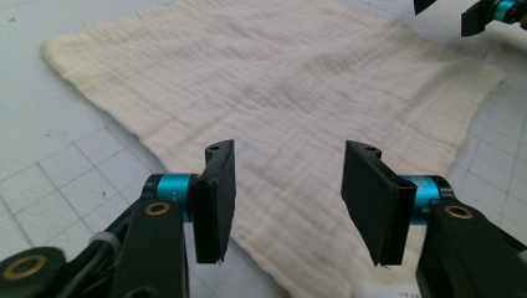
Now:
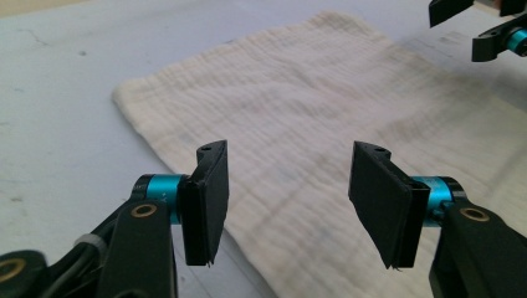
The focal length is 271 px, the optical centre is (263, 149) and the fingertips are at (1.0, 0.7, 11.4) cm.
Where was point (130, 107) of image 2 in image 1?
[57, 58]
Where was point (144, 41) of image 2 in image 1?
[78, 6]
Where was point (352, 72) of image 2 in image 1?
[286, 23]
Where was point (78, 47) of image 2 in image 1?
[8, 15]
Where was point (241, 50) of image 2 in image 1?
[177, 10]
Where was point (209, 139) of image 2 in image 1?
[139, 81]
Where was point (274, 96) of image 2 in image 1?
[206, 44]
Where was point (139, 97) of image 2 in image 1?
[69, 50]
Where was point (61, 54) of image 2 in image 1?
out of view
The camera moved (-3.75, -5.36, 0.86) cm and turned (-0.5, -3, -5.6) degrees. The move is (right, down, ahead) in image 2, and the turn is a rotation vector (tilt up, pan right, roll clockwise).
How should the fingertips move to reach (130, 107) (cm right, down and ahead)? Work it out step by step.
In image 1: (57, 58)
Lens distortion: small
Without the rotation = (57, 58) rotated by (0.5, 3, 5.6) degrees = (87, 40)
Disparity in y = 40 - 107 = -67 px
Pixels from centre = 40 - 149 = -109 px
Depth = (focal length · move down - pixels from centre · move ahead) / disparity = (271 · (-5.36) - (-109) · 0.86) / (-67) = (-1452.56 - (-93.74)) / (-67) = -1358.82 / (-67) = 20.3 cm
Right of the camera = (x - centre x) · depth / focal length = (130 - 263) · 20.3 / 271 = -10.0 cm
Down from the camera = (y - centre y) · depth / focal length = (107 - 149) · 20.3 / 271 = -3.1 cm
Offset = (right, down, depth) - fingertips = (-10.0, -3.1, 20.3) - (1.0, 0.7, 11.4) = (-11.0, -3.8, 8.9) cm
Is that point where the fingertips would close? no
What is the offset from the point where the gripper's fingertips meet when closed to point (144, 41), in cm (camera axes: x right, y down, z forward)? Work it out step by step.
In image 1: (78, 6)
Lens distortion: small
Without the rotation = (78, 6) rotated by (0.5, 3, 5.6) degrees = (112, -9)
Disparity in y = -9 - 41 = -50 px
Pixels from centre = -9 - 149 = -158 px
Depth = (focal length · move down - pixels from centre · move ahead) / disparity = (271 · (-5.36) - (-158) · 0.86) / (-50) = (-1452.56 - (-135.88)) / (-50) = -1316.68 / (-50) = 26.3 cm
Right of the camera = (x - centre x) · depth / focal length = (144 - 263) · 26.3 / 271 = -11.5 cm
Down from the camera = (y - centre y) · depth / focal length = (41 - 149) · 26.3 / 271 = -10.5 cm
Offset = (right, down, depth) - fingertips = (-11.5, -10.5, 26.3) - (1.0, 0.7, 11.4) = (-12.5, -11.2, 14.9) cm
Is that point where the fingertips would close? no
